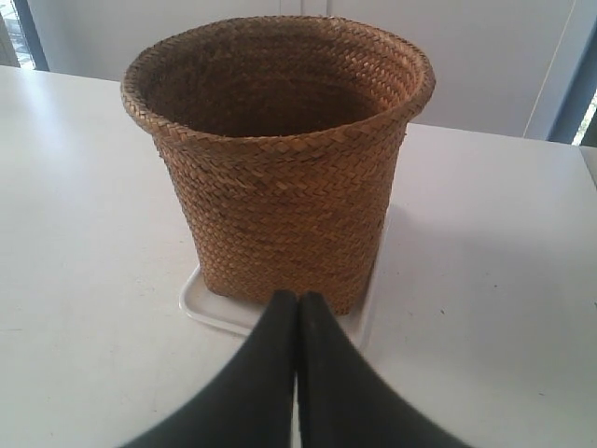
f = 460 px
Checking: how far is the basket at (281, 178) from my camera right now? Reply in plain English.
33.5 centimetres or so.
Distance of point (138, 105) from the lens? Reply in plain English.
It's 34.0 centimetres away.
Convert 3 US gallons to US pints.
3 US gallons equal 24 US pints.
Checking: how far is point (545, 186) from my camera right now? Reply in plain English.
64.9 centimetres or so.
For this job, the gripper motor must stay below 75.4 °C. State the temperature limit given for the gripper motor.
75.4 °C
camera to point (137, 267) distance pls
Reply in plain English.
Point (137, 267) sits about 53.2 centimetres away.
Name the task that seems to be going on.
Approaching a woven basket, perhaps to handle it
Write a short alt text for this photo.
A woven brown basket standing on a white tray on a light table.
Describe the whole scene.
A brown woven basket with a wide, flared rim sits on a shallow white tray on a pale tabletop. A dark, blurry gripper part pokes up from the bottom of the view. Nothing else is resting on the visible part of the table.
